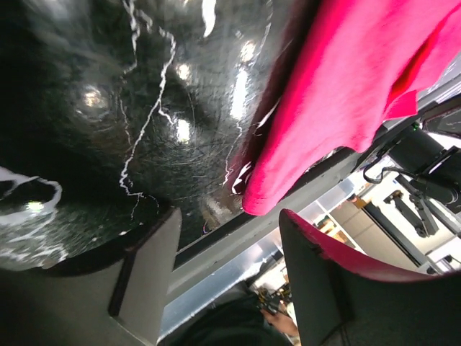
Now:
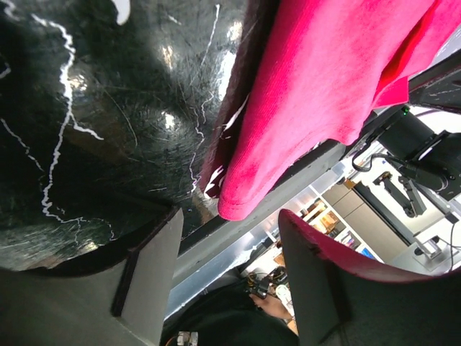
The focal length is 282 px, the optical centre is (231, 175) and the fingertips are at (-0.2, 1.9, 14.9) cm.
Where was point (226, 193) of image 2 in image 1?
[252, 187]
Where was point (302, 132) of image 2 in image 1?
[320, 137]
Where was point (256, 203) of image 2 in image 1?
[276, 200]
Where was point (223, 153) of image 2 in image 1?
[253, 149]
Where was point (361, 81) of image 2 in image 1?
[374, 91]
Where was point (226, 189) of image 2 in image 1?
[253, 183]
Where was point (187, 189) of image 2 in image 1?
[220, 181]
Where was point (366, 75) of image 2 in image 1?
[378, 85]
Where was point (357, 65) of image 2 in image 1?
[371, 76]
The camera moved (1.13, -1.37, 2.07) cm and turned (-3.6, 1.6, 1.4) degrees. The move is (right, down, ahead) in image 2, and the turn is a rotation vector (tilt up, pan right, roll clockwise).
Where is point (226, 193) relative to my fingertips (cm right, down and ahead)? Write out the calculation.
Match in image 1: (252, 187)
Lens distortion: small
Corrected for the turn = (252, 187) rotated by (3.6, -1.6, -1.4) degrees = (244, 169)
Parallax in y = 169 - 193 = -24 px
Pixels from centre = 169 - 175 = -6 px
Depth = (focal length * move down - pixels from centre * move ahead) / parallax = (282 * (-1.37) - (-6) * 2.07) / (-24) = (-386.34 - (-12.42)) / (-24) = -373.92 / (-24) = 15.6 cm
Right of the camera = (x - centre x) * depth / focal length = (226 - 231) * 15.6 / 282 = -0.3 cm
Down from the camera = (y - centre y) * depth / focal length = (193 - 175) * 15.6 / 282 = 1.0 cm
Offset = (right, down, depth) - fingertips = (-0.3, 1.0, 15.6) - (-0.2, 1.9, 14.9) = (-0.1, -0.9, 0.7) cm
Between the fingers? maybe
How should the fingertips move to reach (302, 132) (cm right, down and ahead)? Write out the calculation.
Match in image 1: (320, 137)
Lens distortion: small
Corrected for the turn = (320, 137) rotated by (3.6, -1.6, -1.4) degrees = (311, 117)
Parallax in y = 117 - 132 = -15 px
Pixels from centre = 117 - 175 = -58 px
Depth = (focal length * move down - pixels from centre * move ahead) / parallax = (282 * (-1.37) - (-58) * 2.07) / (-15) = (-386.34 - (-120.06)) / (-15) = -266.28 / (-15) = 17.8 cm
Right of the camera = (x - centre x) * depth / focal length = (302 - 231) * 17.8 / 282 = 4.5 cm
Down from the camera = (y - centre y) * depth / focal length = (132 - 175) * 17.8 / 282 = -2.7 cm
Offset = (right, down, depth) - fingertips = (4.5, -2.7, 17.8) - (-0.2, 1.9, 14.9) = (4.7, -4.6, 2.9) cm
Between the fingers? no
